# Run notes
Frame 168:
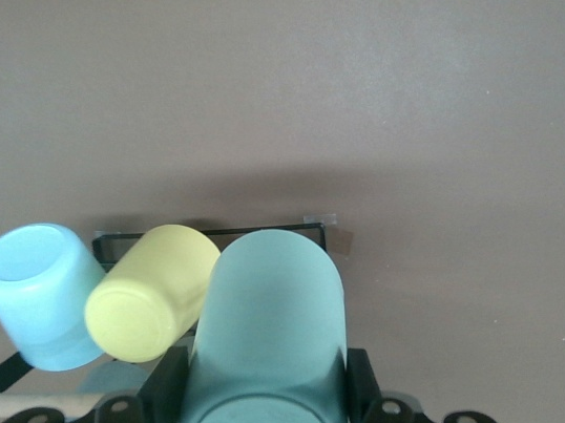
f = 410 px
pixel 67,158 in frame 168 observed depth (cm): 39
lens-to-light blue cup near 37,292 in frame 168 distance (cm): 25
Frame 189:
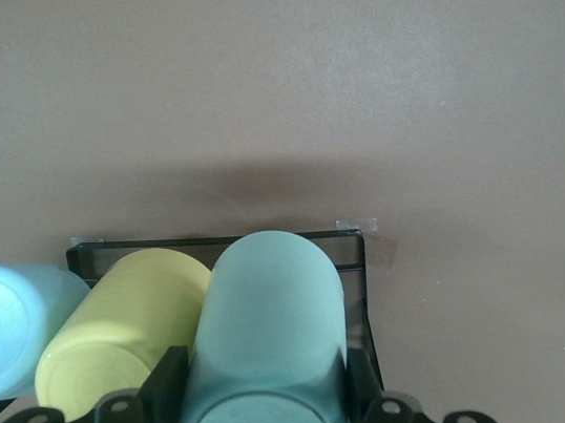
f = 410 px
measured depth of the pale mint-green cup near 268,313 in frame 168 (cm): 15
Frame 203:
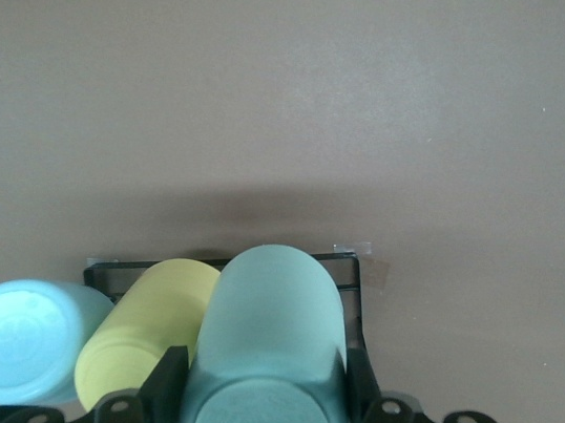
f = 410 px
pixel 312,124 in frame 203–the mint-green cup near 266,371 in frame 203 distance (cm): 23
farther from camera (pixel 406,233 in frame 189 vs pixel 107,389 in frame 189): pixel 406,233 in frame 189
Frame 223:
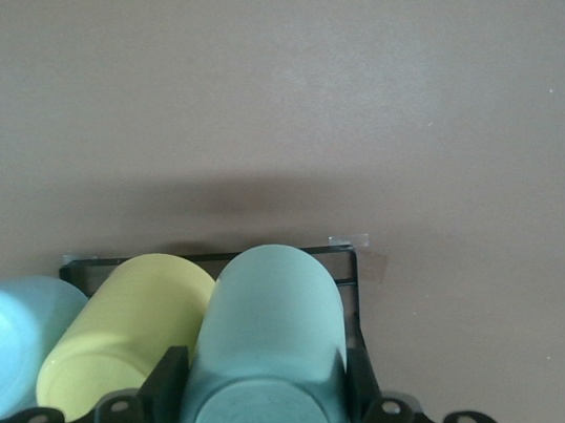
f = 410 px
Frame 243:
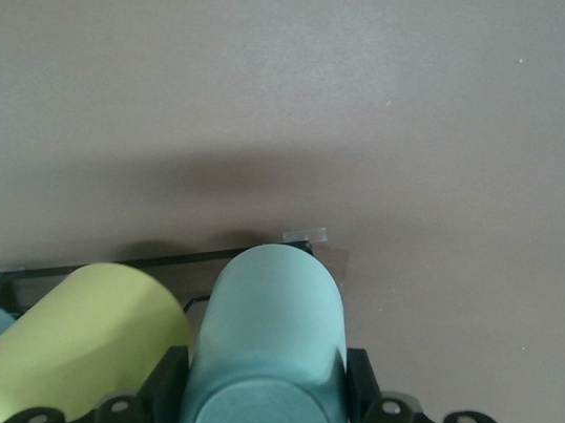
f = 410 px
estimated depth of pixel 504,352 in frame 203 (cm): 34
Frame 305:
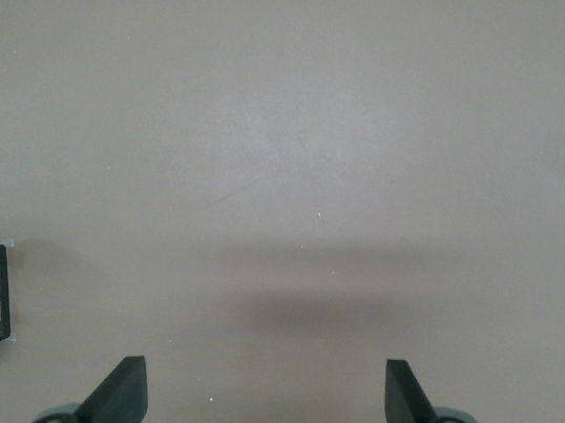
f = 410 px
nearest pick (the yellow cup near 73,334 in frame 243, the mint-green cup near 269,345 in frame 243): mint-green cup
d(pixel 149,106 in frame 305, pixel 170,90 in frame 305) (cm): 3
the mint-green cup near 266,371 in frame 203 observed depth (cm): 12
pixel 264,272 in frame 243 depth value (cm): 17
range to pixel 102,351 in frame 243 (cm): 16
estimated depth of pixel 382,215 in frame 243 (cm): 28
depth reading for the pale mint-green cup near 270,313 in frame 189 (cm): 15
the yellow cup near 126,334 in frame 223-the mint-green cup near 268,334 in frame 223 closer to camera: mint-green cup
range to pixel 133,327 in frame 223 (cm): 17
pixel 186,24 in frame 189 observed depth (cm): 28
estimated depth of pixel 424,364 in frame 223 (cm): 33
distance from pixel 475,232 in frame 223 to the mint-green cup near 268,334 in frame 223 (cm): 23
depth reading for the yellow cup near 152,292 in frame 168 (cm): 24
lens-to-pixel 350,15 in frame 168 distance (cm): 34
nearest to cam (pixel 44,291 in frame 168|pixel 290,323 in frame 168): pixel 290,323 in frame 168
